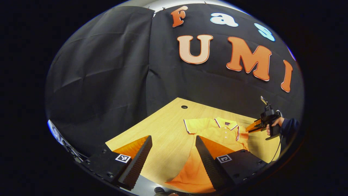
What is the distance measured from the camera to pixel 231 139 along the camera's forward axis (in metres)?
0.378

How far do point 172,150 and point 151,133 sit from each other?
0.161m

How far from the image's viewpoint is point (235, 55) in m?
0.436

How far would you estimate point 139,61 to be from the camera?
0.735m

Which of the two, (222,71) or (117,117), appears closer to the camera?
(222,71)

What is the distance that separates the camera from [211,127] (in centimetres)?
49.2

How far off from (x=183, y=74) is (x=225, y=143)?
2.312ft

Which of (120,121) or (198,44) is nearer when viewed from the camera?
(198,44)

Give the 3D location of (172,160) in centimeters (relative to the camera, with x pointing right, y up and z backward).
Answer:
(-0.7, -29.6, -28.9)

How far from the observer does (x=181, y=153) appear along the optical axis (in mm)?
332

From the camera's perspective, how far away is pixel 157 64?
0.816 m

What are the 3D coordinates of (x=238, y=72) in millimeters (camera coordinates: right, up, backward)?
(488, 238, -493)

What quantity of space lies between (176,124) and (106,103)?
0.618 metres

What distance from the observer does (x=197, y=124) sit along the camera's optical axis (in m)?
0.540

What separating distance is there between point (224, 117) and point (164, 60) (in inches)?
31.78

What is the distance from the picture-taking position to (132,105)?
82.8 cm

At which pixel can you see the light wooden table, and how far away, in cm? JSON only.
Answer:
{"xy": [166, 141], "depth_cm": 39.8}

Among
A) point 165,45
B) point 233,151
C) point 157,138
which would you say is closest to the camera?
point 233,151

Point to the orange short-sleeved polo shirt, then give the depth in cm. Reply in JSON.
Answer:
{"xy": [217, 130], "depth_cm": 45.9}
